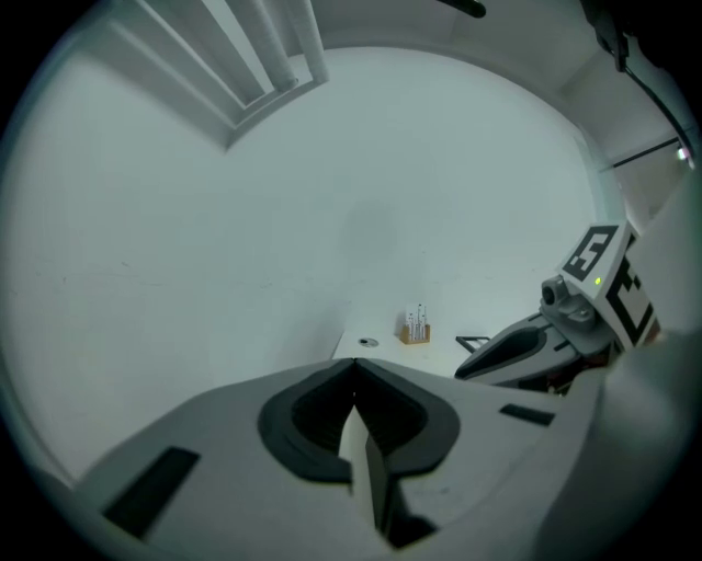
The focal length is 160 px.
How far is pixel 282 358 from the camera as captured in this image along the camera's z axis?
61.6cm

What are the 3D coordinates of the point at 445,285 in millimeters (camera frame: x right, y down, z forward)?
(332, 20, 548)

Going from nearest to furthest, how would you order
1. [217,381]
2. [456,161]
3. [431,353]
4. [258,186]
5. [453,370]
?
[453,370]
[431,353]
[456,161]
[258,186]
[217,381]

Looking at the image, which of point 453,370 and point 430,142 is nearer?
point 453,370

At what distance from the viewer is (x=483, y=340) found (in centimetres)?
49.9

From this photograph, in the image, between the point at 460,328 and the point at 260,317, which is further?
the point at 260,317

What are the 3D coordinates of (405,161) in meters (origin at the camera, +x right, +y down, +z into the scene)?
(0.197, -0.450, 0.534)

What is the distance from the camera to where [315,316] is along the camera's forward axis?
59.4 cm

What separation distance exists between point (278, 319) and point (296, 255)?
0.853 feet

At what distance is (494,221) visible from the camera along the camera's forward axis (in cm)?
51.6

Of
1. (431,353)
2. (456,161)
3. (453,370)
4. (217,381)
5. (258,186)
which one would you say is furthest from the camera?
(217,381)

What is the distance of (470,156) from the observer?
0.506 m

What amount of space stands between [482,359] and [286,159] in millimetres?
832

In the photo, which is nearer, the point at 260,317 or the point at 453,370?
the point at 453,370

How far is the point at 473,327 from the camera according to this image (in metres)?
0.543

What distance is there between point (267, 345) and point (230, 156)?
0.927m

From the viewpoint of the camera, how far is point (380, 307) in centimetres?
57.3

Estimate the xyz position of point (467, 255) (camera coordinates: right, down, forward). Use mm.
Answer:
(421, -89, 535)

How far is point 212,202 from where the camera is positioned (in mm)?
610

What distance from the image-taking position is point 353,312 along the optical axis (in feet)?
1.909

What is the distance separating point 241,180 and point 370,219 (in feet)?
1.996

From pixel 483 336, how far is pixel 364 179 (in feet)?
2.489

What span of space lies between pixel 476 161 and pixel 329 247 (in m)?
0.709
